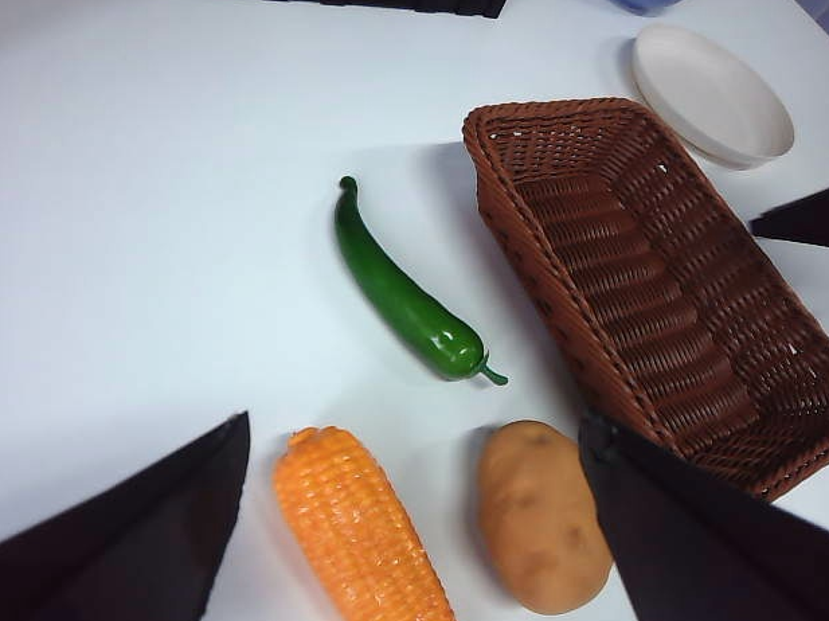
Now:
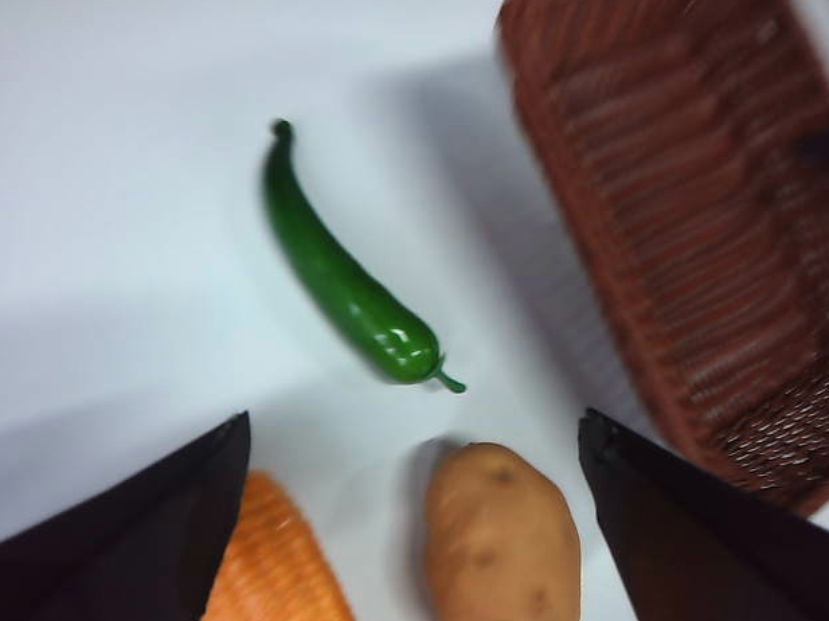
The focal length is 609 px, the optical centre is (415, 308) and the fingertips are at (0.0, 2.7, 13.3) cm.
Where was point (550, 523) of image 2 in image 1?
[581, 475]
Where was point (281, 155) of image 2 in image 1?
[348, 202]
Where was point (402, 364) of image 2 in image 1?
[453, 360]
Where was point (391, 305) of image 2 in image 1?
[441, 312]
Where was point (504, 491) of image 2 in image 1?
[541, 450]
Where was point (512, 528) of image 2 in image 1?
[549, 476]
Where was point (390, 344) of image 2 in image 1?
[442, 344]
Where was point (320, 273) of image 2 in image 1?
[381, 287]
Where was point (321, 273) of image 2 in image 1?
[382, 287]
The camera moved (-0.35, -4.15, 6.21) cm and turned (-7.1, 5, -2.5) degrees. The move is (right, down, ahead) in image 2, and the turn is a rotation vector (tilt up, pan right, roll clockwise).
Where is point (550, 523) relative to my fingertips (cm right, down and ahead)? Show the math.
In image 1: (581, 475)
Lens distortion: small
Corrected for the turn = (581, 475) rotated by (7.1, -5, 2.5) degrees = (516, 399)
Disparity in y = 399 - 523 = -124 px
Pixels from centre = 399 - 308 = 91 px
Depth = (focal length * move down - pixels from centre * move ahead) / disparity = (609 * (-4.15) - 91 * 6.21) / (-124) = (-2527.35 - 565.11) / (-124) = -3092.46 / (-124) = 24.9 cm
Right of the camera = (x - centre x) * depth / focal length = (550 - 415) * 24.9 / 609 = 5.5 cm
Down from the camera = (y - centre y) * depth / focal length = (523 - 308) * 24.9 / 609 = 8.8 cm
From the fingertips = (right, down, depth) - fingertips = (5.5, 8.8, 24.9) - (0.0, 2.7, 13.3) = (5.5, 6.1, 11.6) cm
Between the fingers? no
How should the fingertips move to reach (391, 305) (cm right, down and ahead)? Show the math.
In image 1: (441, 312)
Lens distortion: small
Corrected for the turn = (441, 312) rotated by (7.1, -5, 2.5) degrees = (389, 236)
Disparity in y = 236 - 305 = -69 px
Pixels from centre = 236 - 308 = -72 px
Depth = (focal length * move down - pixels from centre * move ahead) / disparity = (609 * (-4.15) - (-72) * 6.21) / (-69) = (-2527.35 - (-447.12)) / (-69) = -2080.23 / (-69) = 30.1 cm
Right of the camera = (x - centre x) * depth / focal length = (391 - 415) * 30.1 / 609 = -1.2 cm
Down from the camera = (y - centre y) * depth / focal length = (305 - 308) * 30.1 / 609 = -0.1 cm
From the fingertips = (right, down, depth) - fingertips = (-1.2, -0.1, 30.1) - (0.0, 2.7, 13.3) = (-1.2, -2.8, 16.8) cm
Between the fingers? no
